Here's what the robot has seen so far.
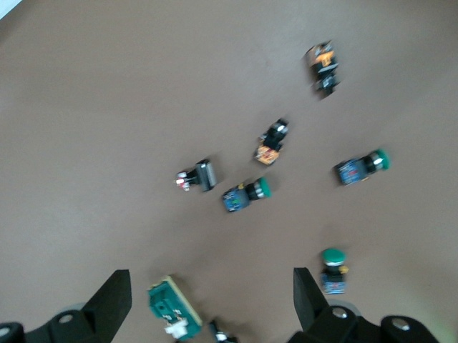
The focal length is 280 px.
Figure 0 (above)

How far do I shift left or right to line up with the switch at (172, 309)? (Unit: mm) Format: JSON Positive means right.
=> {"right_mm": -92}
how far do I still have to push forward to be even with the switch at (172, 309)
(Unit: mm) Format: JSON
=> {"estimate_mm": 308}
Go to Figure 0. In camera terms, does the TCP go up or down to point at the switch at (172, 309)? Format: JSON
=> {"estimate": "down"}
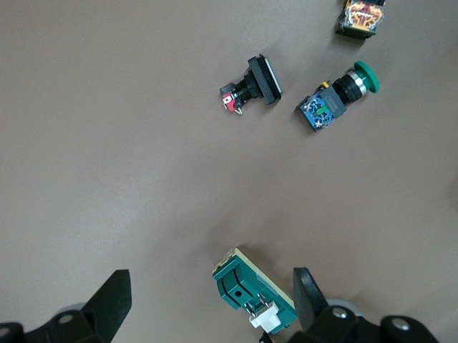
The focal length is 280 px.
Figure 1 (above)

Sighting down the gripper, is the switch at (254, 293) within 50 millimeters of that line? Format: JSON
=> {"estimate": false}
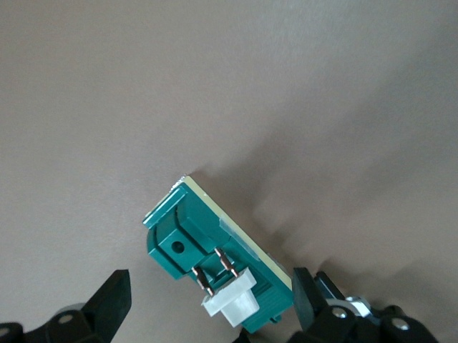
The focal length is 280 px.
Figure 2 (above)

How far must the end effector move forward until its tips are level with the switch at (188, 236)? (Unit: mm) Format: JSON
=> {"estimate_mm": 16}
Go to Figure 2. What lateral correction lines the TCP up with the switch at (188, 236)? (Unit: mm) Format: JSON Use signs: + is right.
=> {"right_mm": -16}
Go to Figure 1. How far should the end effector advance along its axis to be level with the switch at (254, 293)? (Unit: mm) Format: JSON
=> {"estimate_mm": 159}
